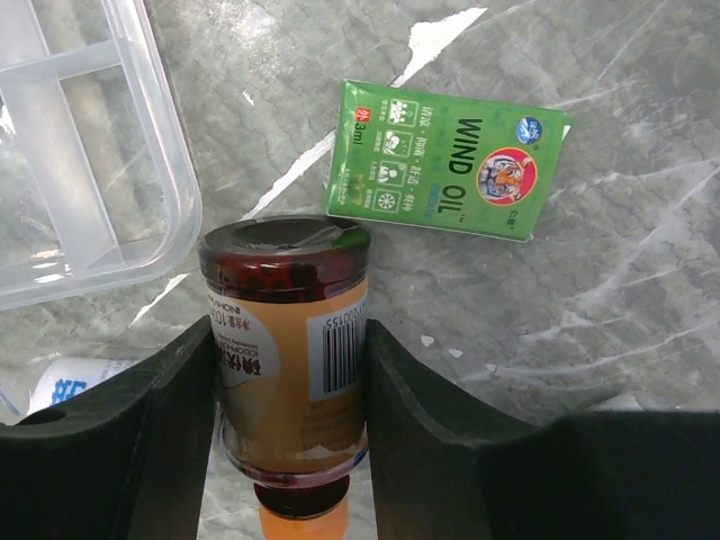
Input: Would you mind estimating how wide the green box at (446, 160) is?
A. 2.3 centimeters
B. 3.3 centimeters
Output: B. 3.3 centimeters
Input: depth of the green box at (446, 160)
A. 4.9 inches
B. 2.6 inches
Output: A. 4.9 inches
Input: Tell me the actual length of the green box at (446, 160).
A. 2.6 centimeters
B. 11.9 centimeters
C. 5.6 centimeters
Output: C. 5.6 centimeters
